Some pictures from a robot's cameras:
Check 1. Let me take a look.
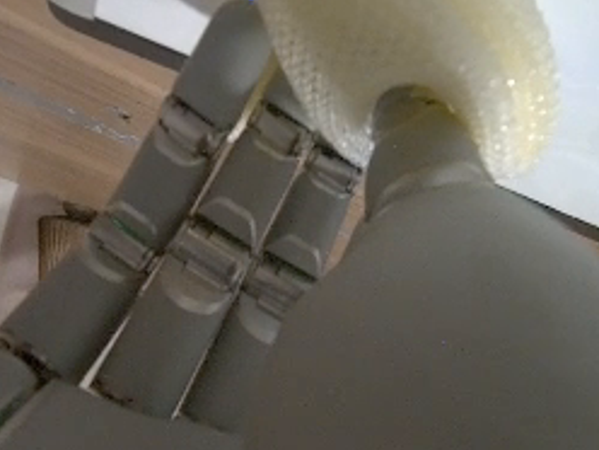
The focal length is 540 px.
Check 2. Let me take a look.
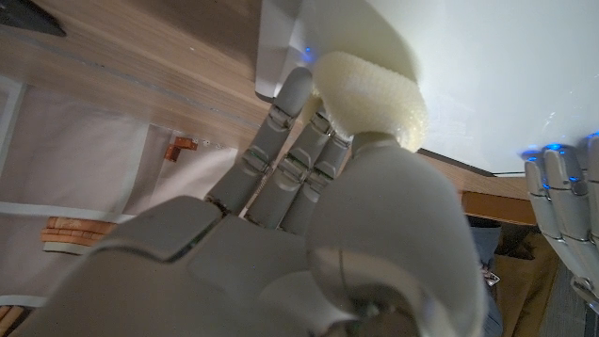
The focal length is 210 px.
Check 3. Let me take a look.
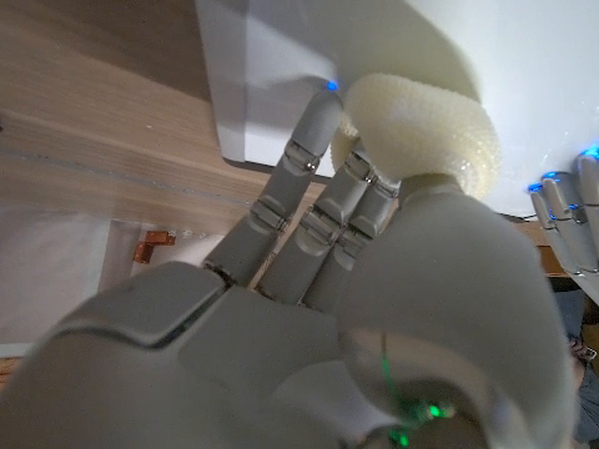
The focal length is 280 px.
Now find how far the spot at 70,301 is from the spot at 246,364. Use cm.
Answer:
It comes to 57.5 cm.
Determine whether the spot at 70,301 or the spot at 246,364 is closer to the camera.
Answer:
The spot at 246,364 sits closer.
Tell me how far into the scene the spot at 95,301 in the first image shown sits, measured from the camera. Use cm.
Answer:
That's 8.9 cm.
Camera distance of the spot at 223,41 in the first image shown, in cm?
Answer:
That's 11.1 cm.
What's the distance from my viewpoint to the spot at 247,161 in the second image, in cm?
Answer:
The depth is 9.6 cm.
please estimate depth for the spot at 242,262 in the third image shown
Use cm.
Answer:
The spot at 242,262 in the third image shown sits about 8.9 cm away.
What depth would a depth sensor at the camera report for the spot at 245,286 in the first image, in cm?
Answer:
10.6 cm or so.
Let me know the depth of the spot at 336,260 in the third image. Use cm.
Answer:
10.1 cm, roughly.
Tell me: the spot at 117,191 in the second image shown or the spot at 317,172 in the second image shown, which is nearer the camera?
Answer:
It looks like the spot at 317,172 in the second image shown is nearer.
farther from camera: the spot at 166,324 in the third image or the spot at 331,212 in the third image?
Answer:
The spot at 331,212 in the third image is deeper.
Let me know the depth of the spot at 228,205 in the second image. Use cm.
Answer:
The depth is 8.4 cm.
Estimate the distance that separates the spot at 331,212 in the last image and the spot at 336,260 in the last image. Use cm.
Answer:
About 1.6 cm.
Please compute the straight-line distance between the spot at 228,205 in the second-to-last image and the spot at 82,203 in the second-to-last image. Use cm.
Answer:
Roughly 53.6 cm.
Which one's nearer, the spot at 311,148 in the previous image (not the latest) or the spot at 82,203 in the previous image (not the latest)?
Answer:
The nearer one is the spot at 311,148 in the previous image (not the latest).
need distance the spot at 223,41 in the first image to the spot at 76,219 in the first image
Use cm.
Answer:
50.2 cm or so.
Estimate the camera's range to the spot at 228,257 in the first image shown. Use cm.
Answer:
About 10.2 cm from the camera.
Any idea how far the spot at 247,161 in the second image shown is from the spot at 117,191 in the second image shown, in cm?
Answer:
Close to 51.3 cm.
